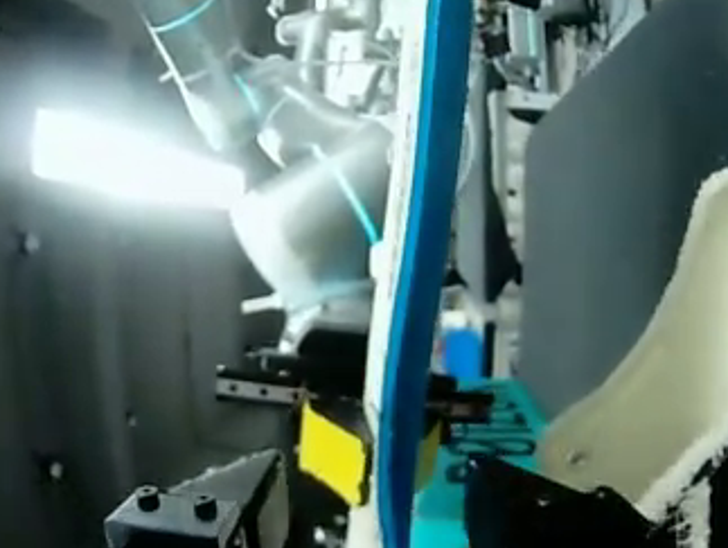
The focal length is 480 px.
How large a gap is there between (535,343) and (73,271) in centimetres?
282.9

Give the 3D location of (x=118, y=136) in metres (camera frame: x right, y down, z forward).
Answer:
(-1.171, -0.662, 1.994)

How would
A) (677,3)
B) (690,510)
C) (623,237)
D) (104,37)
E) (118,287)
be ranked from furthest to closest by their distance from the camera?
1. (118,287)
2. (104,37)
3. (623,237)
4. (677,3)
5. (690,510)

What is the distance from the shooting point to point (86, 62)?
2364 millimetres

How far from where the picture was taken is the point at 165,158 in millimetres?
2410

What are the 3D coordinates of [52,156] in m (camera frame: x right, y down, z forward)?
(-1.287, -0.495, 1.627)

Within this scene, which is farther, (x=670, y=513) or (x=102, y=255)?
(x=102, y=255)

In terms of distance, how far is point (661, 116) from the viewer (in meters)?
0.255

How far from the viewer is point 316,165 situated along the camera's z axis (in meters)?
0.390

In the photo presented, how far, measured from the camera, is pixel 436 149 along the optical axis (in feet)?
0.291

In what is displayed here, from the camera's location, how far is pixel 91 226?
8.898ft

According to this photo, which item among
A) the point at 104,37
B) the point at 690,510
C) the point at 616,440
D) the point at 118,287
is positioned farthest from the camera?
the point at 118,287

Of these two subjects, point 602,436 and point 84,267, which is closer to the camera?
point 602,436

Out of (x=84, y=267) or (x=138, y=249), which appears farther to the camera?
(x=138, y=249)

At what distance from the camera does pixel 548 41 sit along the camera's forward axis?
8.759 feet

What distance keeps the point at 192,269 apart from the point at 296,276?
3768 mm

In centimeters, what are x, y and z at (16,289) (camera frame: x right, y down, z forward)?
(-193.0, 6.9, 213.7)

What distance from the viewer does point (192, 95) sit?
24.81 inches

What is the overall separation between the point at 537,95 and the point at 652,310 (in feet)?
3.866

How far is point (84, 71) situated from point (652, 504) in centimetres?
317.4

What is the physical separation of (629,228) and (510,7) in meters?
3.033

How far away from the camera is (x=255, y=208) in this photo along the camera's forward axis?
0.383 meters

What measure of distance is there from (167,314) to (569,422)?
379.5cm
